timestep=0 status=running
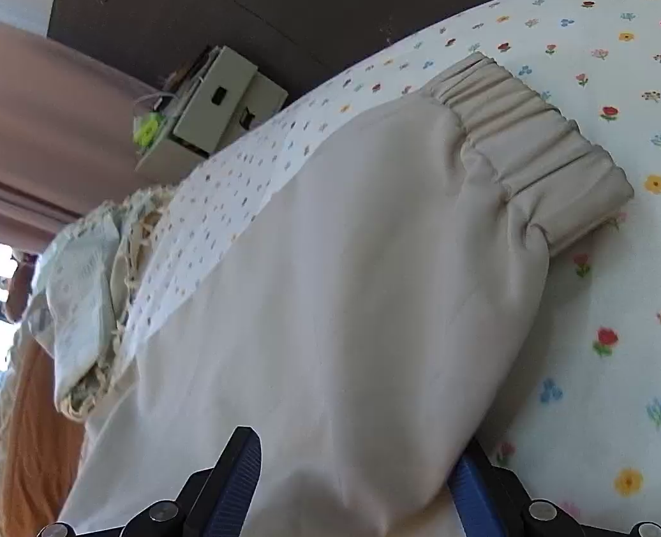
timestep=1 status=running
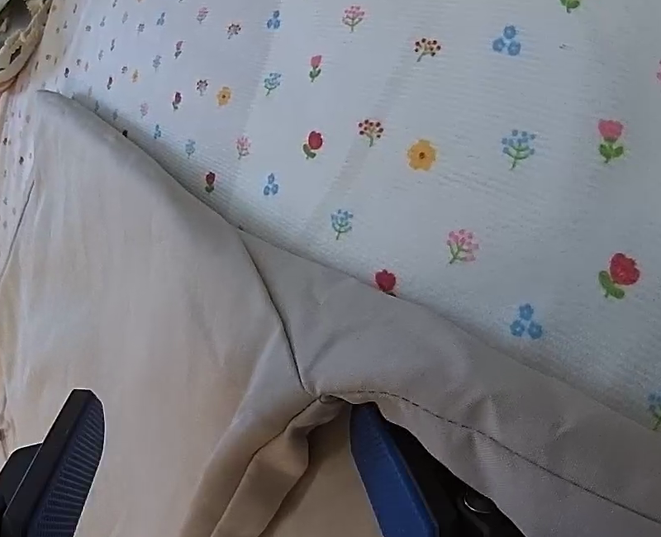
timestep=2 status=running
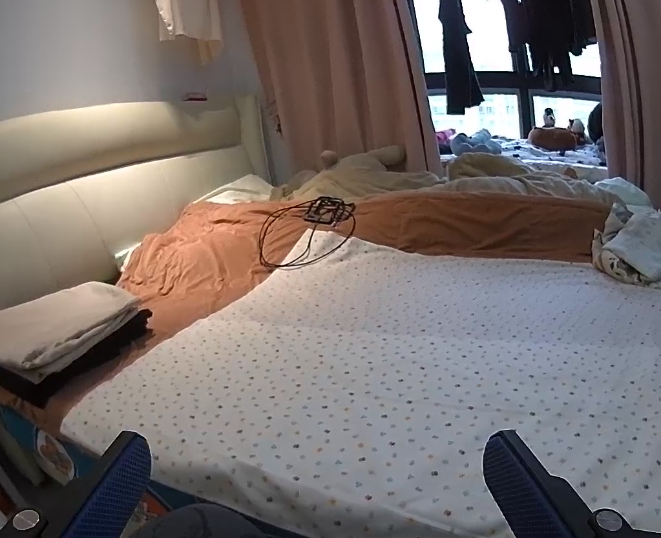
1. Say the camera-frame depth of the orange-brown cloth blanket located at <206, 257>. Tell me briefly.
Maybe 114.8 cm.
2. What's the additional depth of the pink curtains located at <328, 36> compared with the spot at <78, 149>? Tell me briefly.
About 67.0 cm.
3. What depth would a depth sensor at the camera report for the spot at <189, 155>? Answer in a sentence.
It's roughly 166.8 cm from the lens.
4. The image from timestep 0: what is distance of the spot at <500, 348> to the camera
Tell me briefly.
Roughly 8.9 cm.
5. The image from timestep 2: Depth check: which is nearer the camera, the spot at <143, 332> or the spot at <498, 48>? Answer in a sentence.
The spot at <143, 332> is in front.
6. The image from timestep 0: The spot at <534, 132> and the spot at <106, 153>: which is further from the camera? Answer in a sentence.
I'd go with the spot at <106, 153>.
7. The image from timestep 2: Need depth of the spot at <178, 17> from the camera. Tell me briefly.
Depth: 137.0 cm.
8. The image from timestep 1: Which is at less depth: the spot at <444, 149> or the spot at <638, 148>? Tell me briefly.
Looks like the spot at <638, 148>.
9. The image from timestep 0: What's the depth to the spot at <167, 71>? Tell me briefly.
Somewhere near 137.5 cm.
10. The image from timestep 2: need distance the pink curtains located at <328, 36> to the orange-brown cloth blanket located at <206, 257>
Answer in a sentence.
It comes to 139.3 cm.
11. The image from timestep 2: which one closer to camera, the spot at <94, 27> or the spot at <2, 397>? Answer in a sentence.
The spot at <2, 397> is nearer the lens.
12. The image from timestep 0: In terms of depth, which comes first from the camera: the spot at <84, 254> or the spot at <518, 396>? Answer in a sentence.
That would be the spot at <518, 396>.
